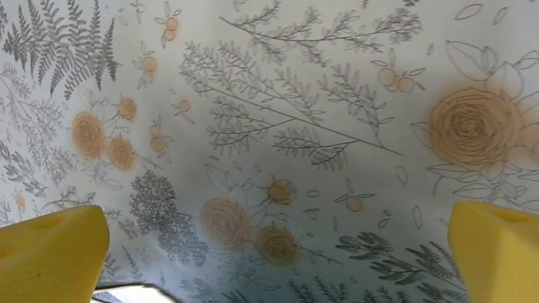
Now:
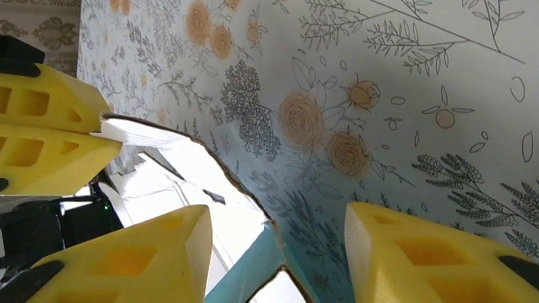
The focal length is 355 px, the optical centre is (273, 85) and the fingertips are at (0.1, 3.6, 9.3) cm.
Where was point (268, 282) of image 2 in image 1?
out of view
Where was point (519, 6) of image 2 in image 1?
[389, 113]
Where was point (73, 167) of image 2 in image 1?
out of view
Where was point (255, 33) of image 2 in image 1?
[160, 143]
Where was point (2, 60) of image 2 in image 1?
out of view
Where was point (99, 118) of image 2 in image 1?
out of view
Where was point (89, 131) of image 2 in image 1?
out of view
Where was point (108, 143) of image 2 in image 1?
out of view
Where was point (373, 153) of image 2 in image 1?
[300, 241]
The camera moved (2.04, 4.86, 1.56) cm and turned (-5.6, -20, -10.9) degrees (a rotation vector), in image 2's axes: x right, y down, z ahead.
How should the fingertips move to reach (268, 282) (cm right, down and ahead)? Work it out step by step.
In image 1: out of view, so can't triangulate
Estimated depth ≈ 8.0 cm
Right of the camera = (x − centre x) × depth ÷ focal length = (268 − 273) × 8.0 ÷ 355 = -0.1 cm
Down from the camera = (y − centre y) × depth ÷ focal length = (282 − 85) × 8.0 ÷ 355 = 4.4 cm
From the fingertips = (right, down, depth) − fingertips = (-0.1, 4.4, 8.0) − (0.1, 3.6, 9.3) = (-0.2, 0.8, -1.3) cm
If I closed now, would that point be between the fingertips? yes
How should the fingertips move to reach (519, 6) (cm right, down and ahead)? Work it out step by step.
In image 1: (389, 113)
Lens distortion: small
Without the rotation = (389, 113) rotated by (5.6, 20, 10.9) degrees = (543, 119)
Disparity in y = 119 − 6 = 113 px
Pixels from centre = 119 − 85 = 34 px
Depth = (focal length × move down − pixels from centre × move ahead) ÷ disparity = (355 × 4.86 − 34 × 1.56) ÷ 113 = (1725.3 − 53.04) ÷ 113 = 1672.26 ÷ 113 = 14.8 cm
Right of the camera ≈ 10.4 cm
Down from the camera ≈ -3.4 cm
From the fingertips = (right, down, depth) − fingertips = (10.4, -3.4, 14.8) − (0.1, 3.6, 9.3) = (10.3, -7.0, 5.5) cm
If I closed now, would that point be between the fingertips? no
